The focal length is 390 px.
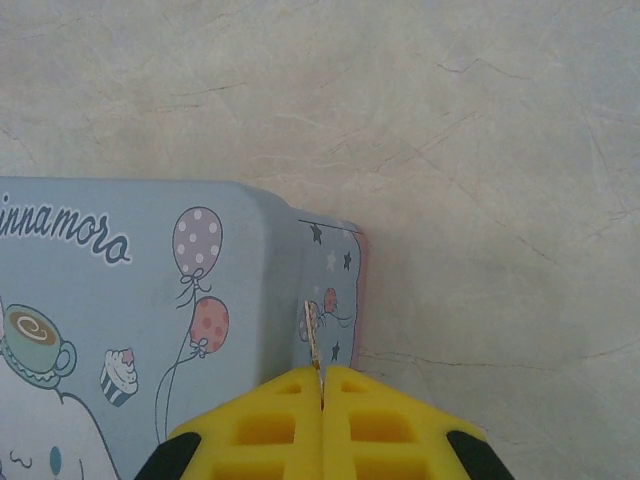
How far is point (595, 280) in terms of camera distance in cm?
12.2

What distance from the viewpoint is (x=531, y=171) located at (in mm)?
131

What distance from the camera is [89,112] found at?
0.763ft

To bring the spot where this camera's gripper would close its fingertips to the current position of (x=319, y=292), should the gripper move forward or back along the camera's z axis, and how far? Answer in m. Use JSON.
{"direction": "forward", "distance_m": 0.025}

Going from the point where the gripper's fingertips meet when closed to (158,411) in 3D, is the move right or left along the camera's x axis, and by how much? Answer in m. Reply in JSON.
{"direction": "left", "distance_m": 0.041}

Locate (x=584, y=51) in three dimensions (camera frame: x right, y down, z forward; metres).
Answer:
(0.087, -0.061, 0.126)

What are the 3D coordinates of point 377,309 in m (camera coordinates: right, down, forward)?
(0.024, 0.026, 0.151)

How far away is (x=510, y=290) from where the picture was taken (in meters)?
0.132

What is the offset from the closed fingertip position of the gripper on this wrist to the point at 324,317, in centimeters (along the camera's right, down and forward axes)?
(0.1, -1.1, 2.9)

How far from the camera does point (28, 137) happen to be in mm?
259

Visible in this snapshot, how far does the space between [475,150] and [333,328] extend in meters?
0.080

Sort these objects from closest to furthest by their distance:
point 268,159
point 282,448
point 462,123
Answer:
point 282,448 → point 462,123 → point 268,159

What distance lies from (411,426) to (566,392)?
87 millimetres

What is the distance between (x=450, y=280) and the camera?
0.461 feet

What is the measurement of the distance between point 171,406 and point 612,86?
0.159 metres

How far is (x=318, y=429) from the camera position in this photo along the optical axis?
65 millimetres

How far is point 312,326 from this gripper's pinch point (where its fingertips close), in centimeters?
1.9

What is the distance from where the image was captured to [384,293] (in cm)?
15.0

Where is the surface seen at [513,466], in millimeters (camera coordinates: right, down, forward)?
(66, 75, 129)

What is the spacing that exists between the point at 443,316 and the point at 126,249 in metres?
0.106

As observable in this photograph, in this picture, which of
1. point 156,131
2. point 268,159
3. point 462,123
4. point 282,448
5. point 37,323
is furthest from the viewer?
point 156,131

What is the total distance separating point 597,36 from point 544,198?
0.054 meters

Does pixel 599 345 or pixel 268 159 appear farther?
pixel 268 159

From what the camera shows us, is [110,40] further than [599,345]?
Yes

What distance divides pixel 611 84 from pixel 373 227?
0.089 meters

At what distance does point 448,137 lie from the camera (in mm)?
143

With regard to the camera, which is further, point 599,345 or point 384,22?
point 384,22
